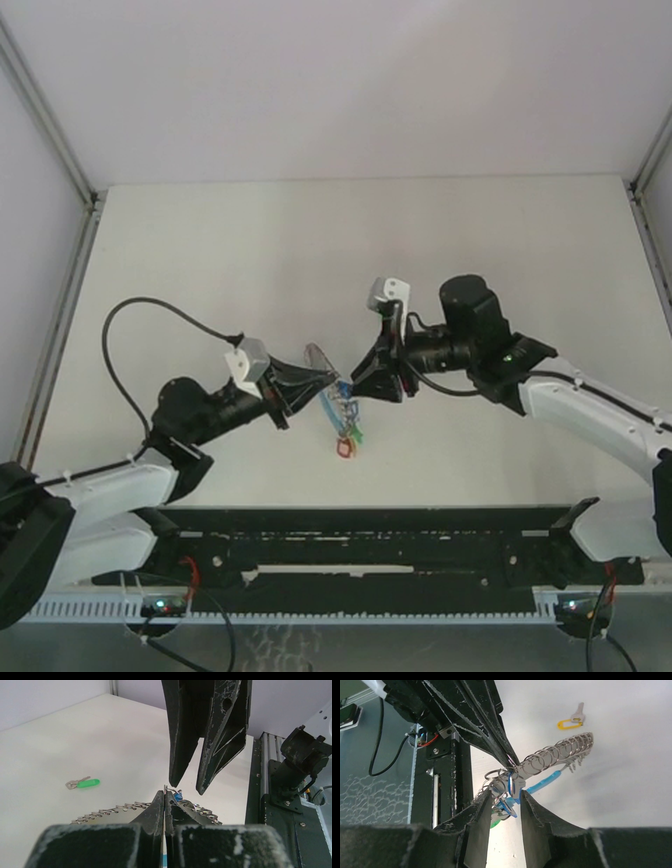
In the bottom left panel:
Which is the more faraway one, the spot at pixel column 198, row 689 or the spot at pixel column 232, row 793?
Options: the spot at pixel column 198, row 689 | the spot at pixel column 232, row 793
the spot at pixel column 232, row 793
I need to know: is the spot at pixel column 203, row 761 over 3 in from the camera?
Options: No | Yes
Yes
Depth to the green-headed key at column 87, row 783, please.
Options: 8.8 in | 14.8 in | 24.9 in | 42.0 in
14.8 in
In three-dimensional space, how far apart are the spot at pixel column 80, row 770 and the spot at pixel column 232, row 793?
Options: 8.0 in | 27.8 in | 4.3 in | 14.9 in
14.9 in
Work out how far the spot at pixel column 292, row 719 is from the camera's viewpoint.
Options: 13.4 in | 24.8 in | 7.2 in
24.8 in
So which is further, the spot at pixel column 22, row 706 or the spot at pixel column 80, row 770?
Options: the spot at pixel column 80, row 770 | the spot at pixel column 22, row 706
the spot at pixel column 22, row 706
